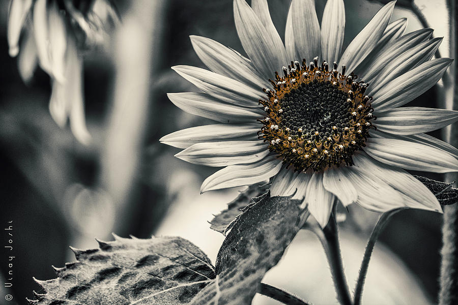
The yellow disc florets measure 41 mm across.
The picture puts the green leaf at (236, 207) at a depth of 257 mm.
